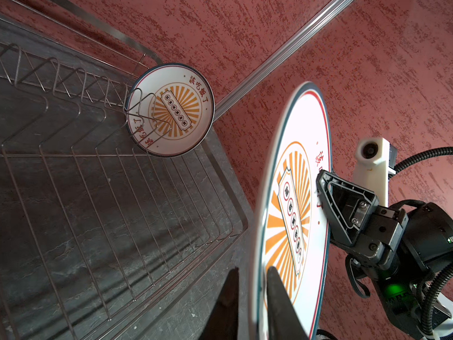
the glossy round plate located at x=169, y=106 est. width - 17.3 centimeters
